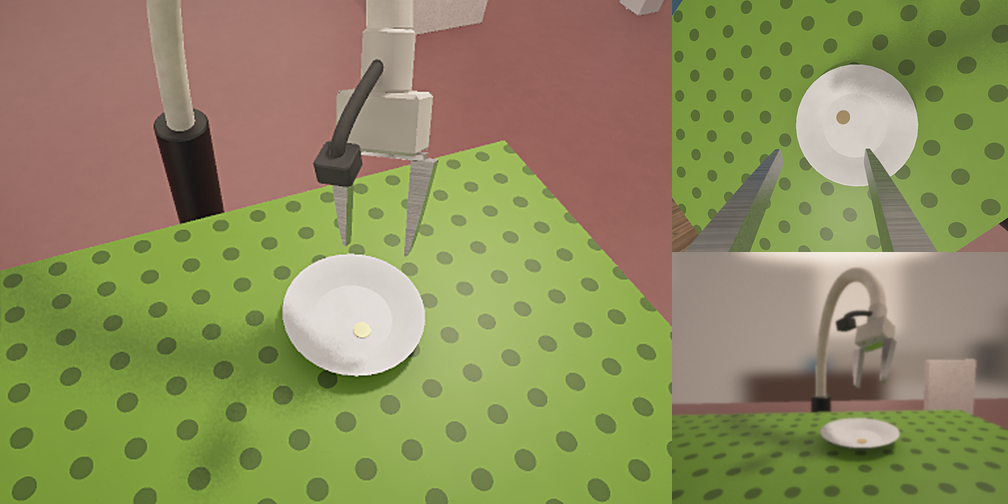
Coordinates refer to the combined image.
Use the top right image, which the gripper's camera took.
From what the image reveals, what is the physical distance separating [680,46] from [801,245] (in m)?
0.454

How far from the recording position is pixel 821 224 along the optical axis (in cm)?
27.0

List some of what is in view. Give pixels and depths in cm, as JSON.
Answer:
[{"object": "plate", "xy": [866, 127], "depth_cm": 24.5}, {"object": "coin", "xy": [842, 117], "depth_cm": 24.9}]

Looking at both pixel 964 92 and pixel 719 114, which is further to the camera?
pixel 719 114

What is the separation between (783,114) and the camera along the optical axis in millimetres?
276

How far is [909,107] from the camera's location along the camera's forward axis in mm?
216

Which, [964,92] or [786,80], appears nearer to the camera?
[964,92]

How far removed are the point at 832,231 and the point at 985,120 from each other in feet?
0.951

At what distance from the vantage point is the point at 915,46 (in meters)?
0.230

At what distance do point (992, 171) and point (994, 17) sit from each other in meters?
0.209

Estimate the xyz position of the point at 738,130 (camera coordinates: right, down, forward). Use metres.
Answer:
(-0.191, 0.007, 0.295)

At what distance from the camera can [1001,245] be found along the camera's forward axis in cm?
100.3

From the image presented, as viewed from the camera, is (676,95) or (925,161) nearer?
(925,161)

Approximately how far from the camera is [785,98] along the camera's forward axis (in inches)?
10.79

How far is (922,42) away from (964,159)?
0.179 metres

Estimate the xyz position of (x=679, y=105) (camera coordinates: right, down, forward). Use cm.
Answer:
(-33.0, -4.2, 32.1)

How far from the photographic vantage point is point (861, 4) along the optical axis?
243 millimetres

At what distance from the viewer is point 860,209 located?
0.838 ft
